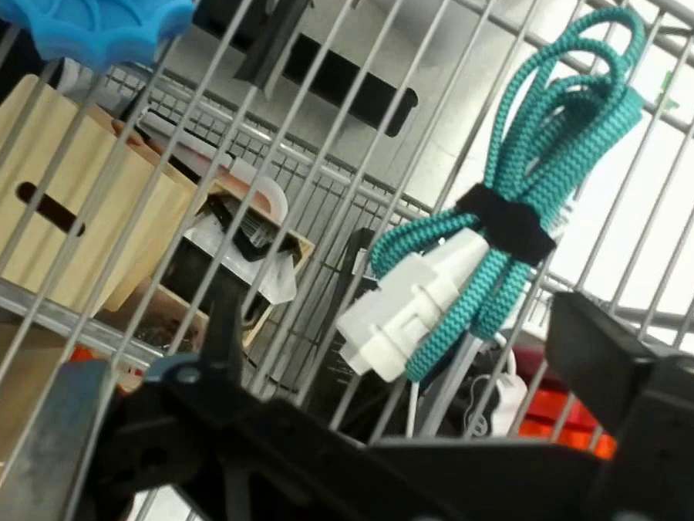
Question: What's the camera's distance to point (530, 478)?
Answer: Approximately 9.2 cm.

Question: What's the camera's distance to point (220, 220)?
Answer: Approximately 63.1 cm.

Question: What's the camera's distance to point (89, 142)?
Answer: Approximately 42.8 cm.

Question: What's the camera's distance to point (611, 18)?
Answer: Approximately 26.0 cm.

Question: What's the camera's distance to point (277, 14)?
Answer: Approximately 26.0 cm.

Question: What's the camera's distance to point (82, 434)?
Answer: Approximately 9.4 cm.

